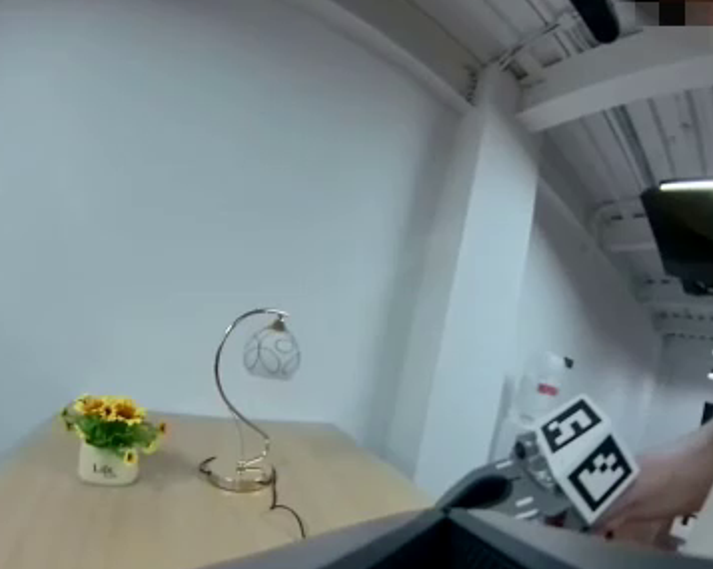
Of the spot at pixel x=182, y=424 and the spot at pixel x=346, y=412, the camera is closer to the spot at pixel x=182, y=424.
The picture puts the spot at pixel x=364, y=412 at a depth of 1.26m.
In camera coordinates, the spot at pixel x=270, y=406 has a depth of 1.08m.
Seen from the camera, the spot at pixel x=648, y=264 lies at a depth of 2.89m.
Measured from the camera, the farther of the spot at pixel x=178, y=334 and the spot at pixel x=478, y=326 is the spot at pixel x=478, y=326.
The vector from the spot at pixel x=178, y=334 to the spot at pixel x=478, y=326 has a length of 1.26m.
